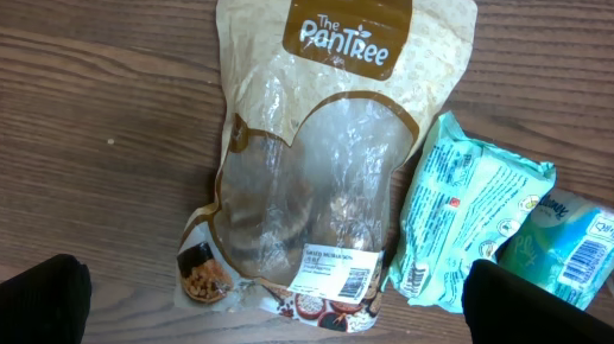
Tell me the along-axis distance from the gripper's tips to the white printed label at (334, 275).

approx. 101mm

how far sideways is the teal packet at (479, 186) from the tool tip

right by 122mm

What distance along the pointing axis separates the jaws from the teal packet at (479, 186)?

approx. 120mm

